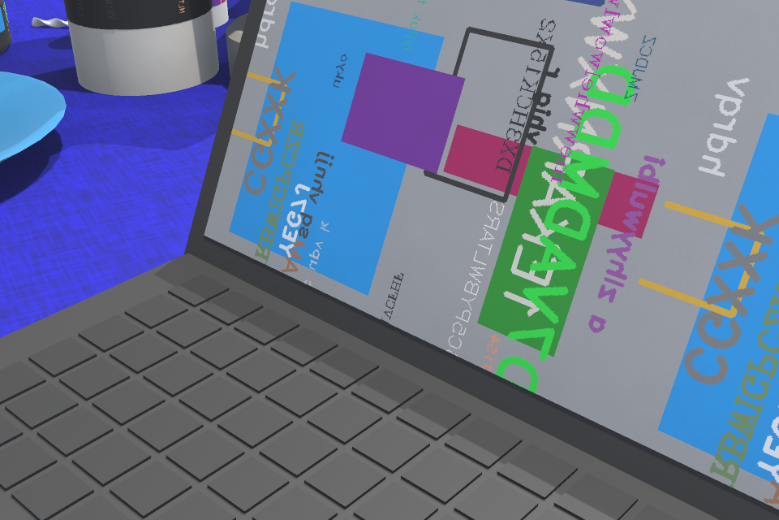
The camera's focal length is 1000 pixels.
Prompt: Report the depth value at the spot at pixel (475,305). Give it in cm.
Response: around 31.2 cm

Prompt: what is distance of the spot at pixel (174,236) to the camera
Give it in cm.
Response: around 43.6 cm

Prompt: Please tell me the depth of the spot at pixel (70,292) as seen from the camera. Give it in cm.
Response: around 39.6 cm

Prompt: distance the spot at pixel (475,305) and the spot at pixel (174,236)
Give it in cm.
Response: around 17.5 cm

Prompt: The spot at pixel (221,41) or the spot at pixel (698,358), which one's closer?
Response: the spot at pixel (698,358)

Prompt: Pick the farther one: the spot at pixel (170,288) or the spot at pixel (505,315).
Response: the spot at pixel (170,288)

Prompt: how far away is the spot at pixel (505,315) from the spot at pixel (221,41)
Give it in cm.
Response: around 44.7 cm

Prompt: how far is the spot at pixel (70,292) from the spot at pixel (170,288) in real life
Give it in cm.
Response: around 5.0 cm

